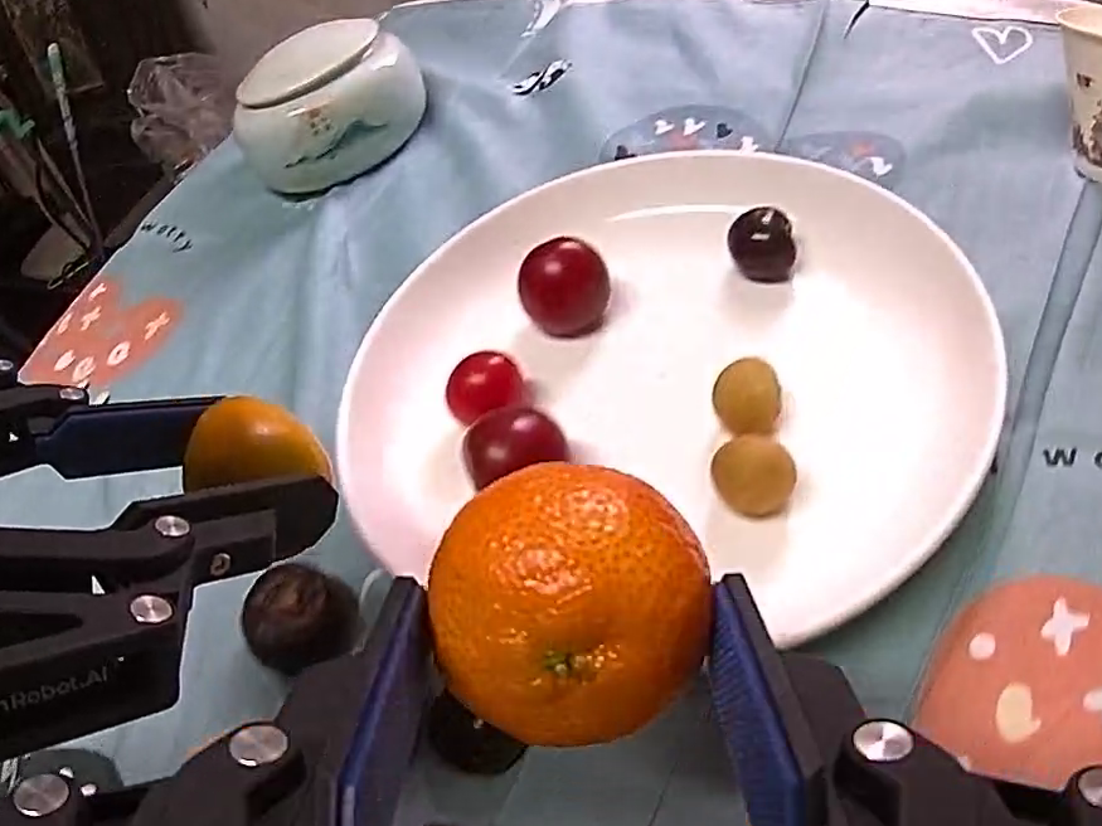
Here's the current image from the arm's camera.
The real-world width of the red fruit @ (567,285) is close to 3.9 cm.
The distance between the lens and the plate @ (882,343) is 29.0 cm.
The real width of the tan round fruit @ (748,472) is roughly 2.8 cm.
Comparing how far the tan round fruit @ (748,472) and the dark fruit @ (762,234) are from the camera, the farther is the dark fruit.
